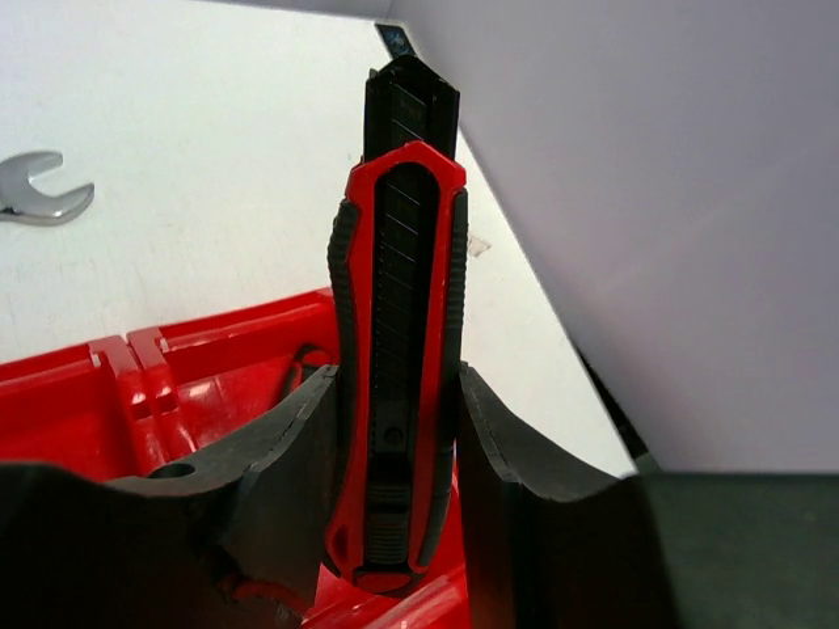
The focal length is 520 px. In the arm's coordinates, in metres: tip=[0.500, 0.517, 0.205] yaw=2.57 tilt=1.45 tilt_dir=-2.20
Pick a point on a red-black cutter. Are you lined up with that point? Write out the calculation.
Red-black cutter: at (397, 245)
Going straight down, the gripper lands at: (398, 379)
Offset right in the picture ≈ -0.018 m
Offset up in the picture ≈ 0.015 m
Picture right, in the arm's axes = (cos(yaw), sin(yaw)) = (cos(2.57), sin(2.57)) = (-0.841, 0.541)
Picture up, in the arm's axes = (-sin(yaw), cos(yaw)) = (-0.541, -0.841)
Move = offset right × picture right + offset up × picture up = -0.018 × (-0.841, 0.541) + 0.015 × (-0.541, -0.841) = (0.007, -0.022) m
New position = tip + move = (0.500, 0.517) + (0.007, -0.022) = (0.507, 0.495) m
Distance to move = √(0.007² + (-0.022)²) = 0.023 m
Lined up (within 0.02 m)? 0.023 ≥ 0.02, so no
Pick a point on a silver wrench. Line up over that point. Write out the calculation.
Silver wrench: at (24, 203)
Going straight down, the gripper lands at: (398, 379)
Offset right in the picture ≈ -0.168 m
Offset up in the picture ≈ 0.144 m
Picture right, in the arm's axes = (cos(yaw), sin(yaw)) = (cos(2.57), sin(2.57)) = (-0.841, 0.541)
Picture up, in the arm's axes = (-sin(yaw), cos(yaw)) = (-0.541, -0.841)
Move = offset right × picture right + offset up × picture up = -0.168 × (-0.841, 0.541) + 0.144 × (-0.541, -0.841) = (0.063, -0.212) m
New position = tip + move = (0.500, 0.517) + (0.063, -0.212) = (0.563, 0.305) m
Distance to move = √(0.063² + (-0.212)²) = 0.221 m
Lined up before moving (within 0.02 m)? 0.221 ≥ 0.02, so no
